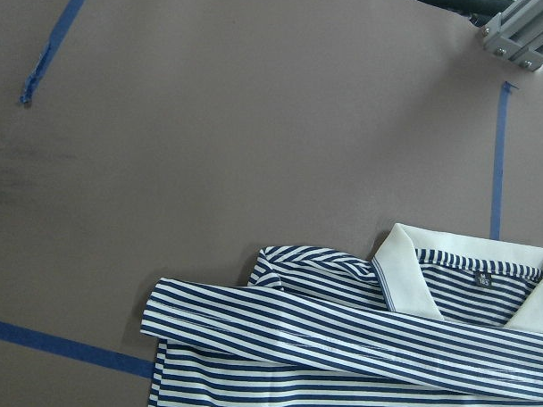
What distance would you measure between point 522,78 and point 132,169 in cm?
40.8

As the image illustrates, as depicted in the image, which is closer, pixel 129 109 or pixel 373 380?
pixel 373 380

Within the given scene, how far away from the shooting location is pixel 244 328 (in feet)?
0.897

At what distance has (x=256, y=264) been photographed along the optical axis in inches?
11.90

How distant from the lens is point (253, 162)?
0.329 meters

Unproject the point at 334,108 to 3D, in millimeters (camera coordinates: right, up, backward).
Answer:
(55, 84, -366)

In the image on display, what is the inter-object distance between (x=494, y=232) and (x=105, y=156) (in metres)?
0.333

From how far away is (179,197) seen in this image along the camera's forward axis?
0.305 m

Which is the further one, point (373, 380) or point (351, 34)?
point (351, 34)

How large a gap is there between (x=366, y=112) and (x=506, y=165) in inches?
5.92

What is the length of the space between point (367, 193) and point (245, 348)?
16.3 cm

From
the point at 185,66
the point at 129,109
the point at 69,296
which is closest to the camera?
the point at 69,296

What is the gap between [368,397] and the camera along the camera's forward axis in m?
0.290

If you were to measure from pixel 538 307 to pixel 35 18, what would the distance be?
1.548 feet

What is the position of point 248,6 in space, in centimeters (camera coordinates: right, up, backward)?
(-2.0, 17.7, -37.4)

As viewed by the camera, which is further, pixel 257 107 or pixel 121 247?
pixel 257 107

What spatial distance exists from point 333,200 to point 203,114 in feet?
0.411

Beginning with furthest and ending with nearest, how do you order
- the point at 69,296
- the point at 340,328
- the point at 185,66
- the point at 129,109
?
1. the point at 185,66
2. the point at 129,109
3. the point at 340,328
4. the point at 69,296

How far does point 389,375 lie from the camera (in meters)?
0.287

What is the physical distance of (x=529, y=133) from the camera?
42.2cm

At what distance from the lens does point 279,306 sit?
0.279 metres

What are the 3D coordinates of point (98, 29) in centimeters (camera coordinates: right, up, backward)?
(-13.7, 13.8, -32.8)

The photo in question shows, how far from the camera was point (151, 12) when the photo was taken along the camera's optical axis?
1.133 ft
